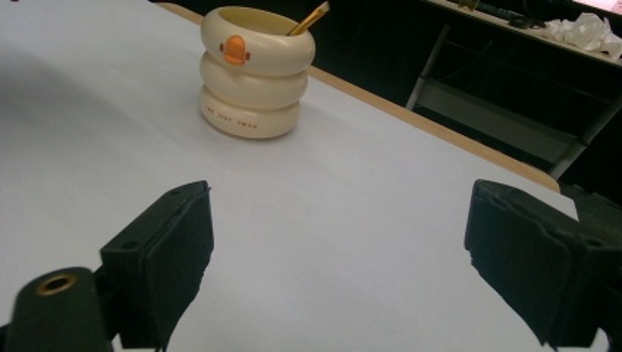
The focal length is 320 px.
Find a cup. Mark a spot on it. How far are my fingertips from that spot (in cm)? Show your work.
Where the fingertips would meet: pixel (335, 200), depth ~ 11.2 cm
Cup: pixel (257, 59), depth ~ 25.5 cm
Forward = object depth - fingertip depth = 25.5 - 11.2 = 14.3 cm
Right of the fingertips ~ -5.1 cm
Down from the fingertips ~ -10.3 cm
Straight-line distance = sqrt(forward**2 + right**2 + down**2) = sqrt(14.3**2 + (-5.1)**2 + (-10.3)**2) = 18.3 cm
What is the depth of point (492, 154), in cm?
47.1
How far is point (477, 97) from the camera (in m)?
1.565
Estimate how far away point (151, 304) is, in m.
0.062
